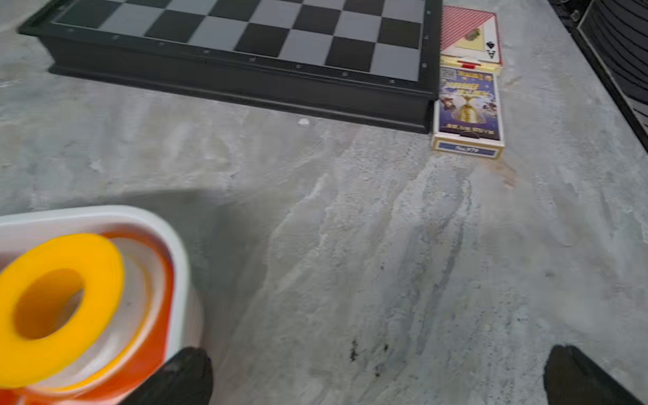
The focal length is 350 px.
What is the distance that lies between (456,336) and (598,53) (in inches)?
17.45

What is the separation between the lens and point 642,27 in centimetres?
35.8

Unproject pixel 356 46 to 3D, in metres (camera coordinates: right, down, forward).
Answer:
(0.031, -0.132, 0.307)

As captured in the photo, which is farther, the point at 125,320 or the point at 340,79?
the point at 340,79

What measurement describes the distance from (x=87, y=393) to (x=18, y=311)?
0.043 m

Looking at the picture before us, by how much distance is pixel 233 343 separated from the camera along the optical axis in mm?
231

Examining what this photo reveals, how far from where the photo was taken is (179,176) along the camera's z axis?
294 millimetres

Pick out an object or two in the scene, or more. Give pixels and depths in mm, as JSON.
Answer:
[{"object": "spool", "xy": [43, 317], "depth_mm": 178}, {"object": "black chessboard", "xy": [252, 11], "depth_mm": 336}]

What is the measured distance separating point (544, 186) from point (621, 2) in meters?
0.316

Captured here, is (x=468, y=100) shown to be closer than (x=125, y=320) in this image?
No

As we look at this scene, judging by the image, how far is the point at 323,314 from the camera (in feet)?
0.776

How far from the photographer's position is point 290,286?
0.246 m

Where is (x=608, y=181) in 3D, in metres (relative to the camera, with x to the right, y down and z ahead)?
(0.246, -0.016, 0.275)

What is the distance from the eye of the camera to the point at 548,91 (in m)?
0.331

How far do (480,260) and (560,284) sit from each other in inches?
2.25

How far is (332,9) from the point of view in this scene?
1.104ft

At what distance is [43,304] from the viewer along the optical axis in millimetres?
179

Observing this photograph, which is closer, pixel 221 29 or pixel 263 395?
pixel 263 395
